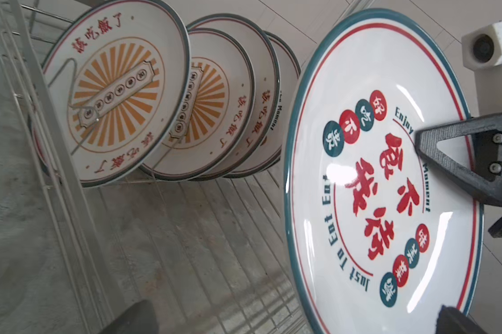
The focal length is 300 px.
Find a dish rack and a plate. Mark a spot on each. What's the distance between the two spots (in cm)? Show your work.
Dish rack: pixel (180, 244), depth: about 33.8 cm
Plate: pixel (201, 138), depth: about 35.1 cm
Offset in the image plane: about 11.4 cm
Depth offset = 35.1 - 33.8 = 1.3 cm
Total distance = sqrt(offset in the image plane^2 + depth offset^2) = sqrt(11.4^2 + 1.3^2) = 11.5 cm
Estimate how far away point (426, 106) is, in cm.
22.3
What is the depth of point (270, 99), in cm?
35.1
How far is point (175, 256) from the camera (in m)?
0.325
